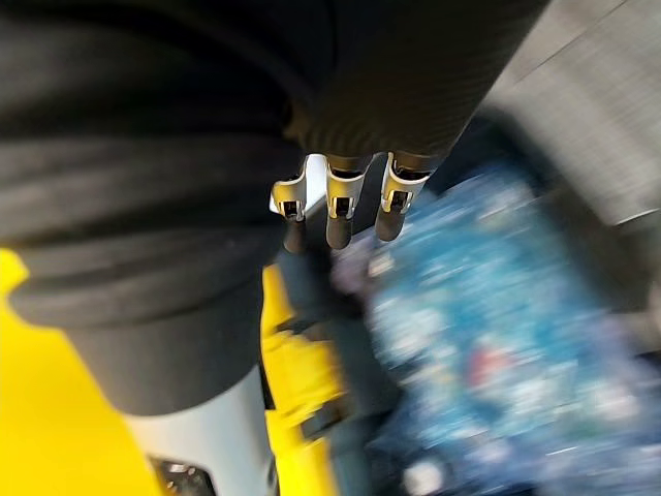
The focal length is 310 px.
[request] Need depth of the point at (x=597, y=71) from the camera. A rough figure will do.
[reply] Around 49cm.
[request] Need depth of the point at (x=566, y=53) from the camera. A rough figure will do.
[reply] Around 52cm.
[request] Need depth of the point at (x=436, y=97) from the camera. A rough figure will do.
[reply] Around 6cm.
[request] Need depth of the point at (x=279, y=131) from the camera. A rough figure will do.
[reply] Around 5cm.
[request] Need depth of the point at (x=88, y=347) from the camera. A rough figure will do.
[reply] Around 5cm.
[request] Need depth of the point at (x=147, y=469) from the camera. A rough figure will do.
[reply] Around 24cm.
